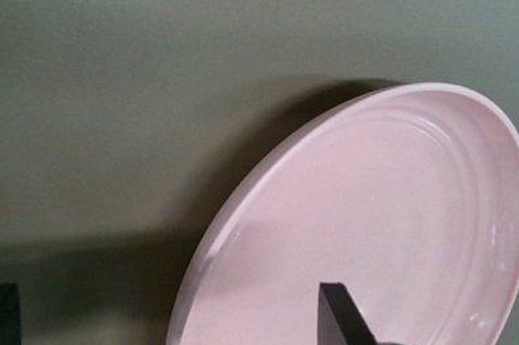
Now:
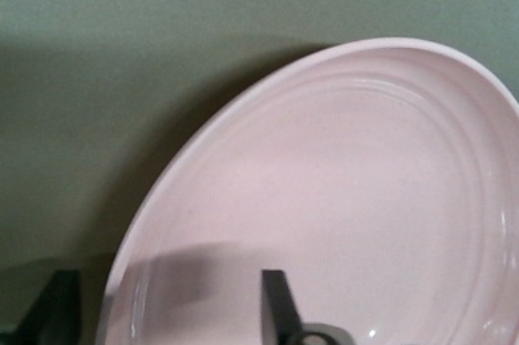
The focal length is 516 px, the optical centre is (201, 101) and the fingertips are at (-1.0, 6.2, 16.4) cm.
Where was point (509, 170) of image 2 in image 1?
[503, 192]
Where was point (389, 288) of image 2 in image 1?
[395, 286]
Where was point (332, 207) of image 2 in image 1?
[360, 219]
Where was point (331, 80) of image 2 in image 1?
[369, 117]
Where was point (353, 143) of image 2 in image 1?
[384, 166]
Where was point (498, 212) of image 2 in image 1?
[490, 225]
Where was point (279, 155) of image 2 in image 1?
[325, 176]
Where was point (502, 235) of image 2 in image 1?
[491, 244]
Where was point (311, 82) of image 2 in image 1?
[354, 120]
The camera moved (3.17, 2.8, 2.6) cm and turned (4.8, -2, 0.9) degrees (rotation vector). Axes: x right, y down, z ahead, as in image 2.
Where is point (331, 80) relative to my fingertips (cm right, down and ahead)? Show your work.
In image 1: (369, 117)
Lens distortion: small
With the camera's turn undone = (369, 117) rotated by (-4.8, 2, -0.9) degrees = (391, 158)
Shift in y = 158 − 80 = 78 px
Pixels from centre = 158 − 101 = 57 px
Depth = (focal length × move down − pixels from centre × move ahead) ÷ shift = (516 × 2.8 − 57 × 2.6) ÷ 78 = (1444.8 − 148.2) ÷ 78 = 1296.6 ÷ 78 = 16.6 cm
Right of the camera = (x − centre x) × depth ÷ focal length = (331 − 201) × 16.6 ÷ 516 = 4.2 cm
Down from the camera = (y − centre y) × depth ÷ focal length = (80 − 101) × 16.6 ÷ 516 = -0.7 cm
From the fingertips = (right, down, depth) − fingertips = (4.2, -0.7, 16.6) − (-1.0, 6.2, 16.4) = (5.2, -6.9, 0.2) cm
Would the fingertips close on that exact spot? no
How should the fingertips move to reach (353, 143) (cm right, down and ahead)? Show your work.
In image 1: (384, 166)
Lens distortion: small
With the camera's turn undone = (384, 166) rotated by (-4.8, 2, -0.9) degrees = (409, 209)
Shift in y = 209 − 143 = 66 px
Pixels from centre = 209 − 101 = 108 px
Depth = (focal length × move down − pixels from centre × move ahead) ÷ shift = (516 × 2.8 − 108 × 2.6) ÷ 66 = (1444.8 − 280.8) ÷ 66 = 1164 ÷ 66 = 17.6 cm
Right of the camera = (x − centre x) × depth ÷ focal length = (353 − 201) × 17.6 ÷ 516 = 5.2 cm
Down from the camera = (y − centre y) × depth ÷ focal length = (143 − 101) × 17.6 ÷ 516 = 1.4 cm
From the fingertips = (right, down, depth) − fingertips = (5.2, 1.4, 17.6) − (-1.0, 6.2, 16.4) = (6.2, -4.8, 1.2) cm
Would the fingertips close on that exact spot? no
